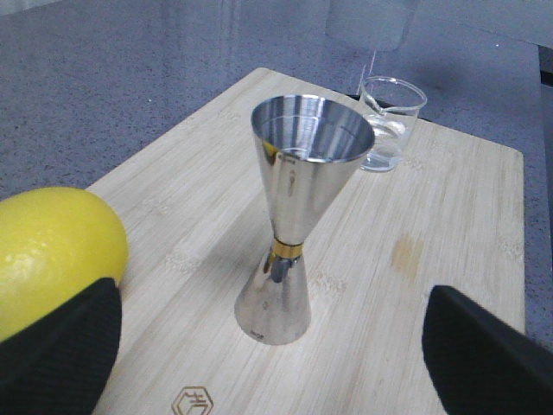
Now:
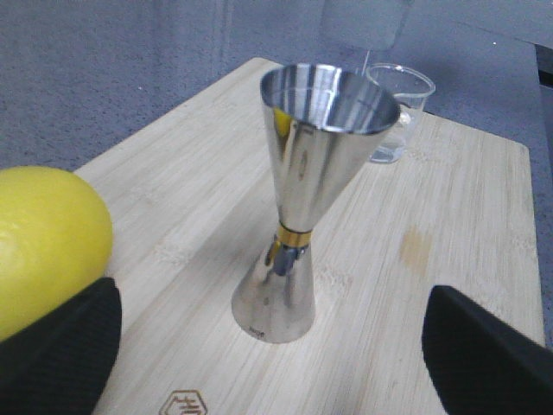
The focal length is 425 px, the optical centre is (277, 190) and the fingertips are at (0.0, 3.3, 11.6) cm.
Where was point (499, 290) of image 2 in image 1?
[485, 294]
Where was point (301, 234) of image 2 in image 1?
[293, 247]
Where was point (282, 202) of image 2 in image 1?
[274, 219]
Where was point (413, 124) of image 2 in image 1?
[407, 133]
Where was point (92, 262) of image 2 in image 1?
[110, 272]
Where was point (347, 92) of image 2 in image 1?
[331, 118]
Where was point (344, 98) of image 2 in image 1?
[328, 123]
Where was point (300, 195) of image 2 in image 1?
[289, 214]
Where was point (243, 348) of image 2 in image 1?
[245, 349]
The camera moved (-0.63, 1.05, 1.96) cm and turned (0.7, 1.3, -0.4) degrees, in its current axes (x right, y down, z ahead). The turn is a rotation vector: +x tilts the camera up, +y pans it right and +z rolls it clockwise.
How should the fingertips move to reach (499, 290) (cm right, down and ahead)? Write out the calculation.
Same point in image 1: (485, 294)
Lens distortion: small
Without the rotation = (485, 294) rotated by (-0.7, -1.3, 0.4) degrees = (473, 300)
Shift in x = 473 - 499 = -26 px
Pixels from centre = 473 - 277 = 196 px
Depth = (focal length · move right - pixels from centre · move ahead) / shift = (425 · (-0.63) - 196 · 1.96) / (-26) = (-267.75 - 384.16) / (-26) = -651.91 / (-26) = 25.1 cm
Right of the camera = (x - centre x) · depth / focal length = (499 - 277) · 25.1 / 425 = 13.1 cm
Down from the camera = (y - centre y) · depth / focal length = (290 - 190) · 25.1 / 425 = 5.9 cm
Offset = (right, down, depth) - fingertips = (13.1, 5.9, 25.1) - (0.0, 3.3, 11.6) = (13.1, 2.6, 13.5) cm
Between the fingers? no
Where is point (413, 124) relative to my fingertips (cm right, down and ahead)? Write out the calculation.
Same point in image 1: (407, 133)
Lens distortion: small
Without the rotation = (407, 133) rotated by (-0.7, -1.3, 0.4) degrees = (397, 140)
Shift in x = 397 - 413 = -16 px
Pixels from centre = 397 - 277 = 120 px
Depth = (focal length · move right - pixels from centre · move ahead) / shift = (425 · (-0.63) - 120 · 1.96) / (-16) = (-267.75 - 235.2) / (-16) = -502.95 / (-16) = 31.4 cm
Right of the camera = (x - centre x) · depth / focal length = (413 - 277) · 31.4 / 425 = 10.0 cm
Down from the camera = (y - centre y) · depth / focal length = (124 - 190) · 31.4 / 425 = -4.9 cm
Offset = (right, down, depth) - fingertips = (10.0, -4.9, 31.4) - (0.0, 3.3, 11.6) = (10.0, -8.2, 19.8) cm
Between the fingers? no
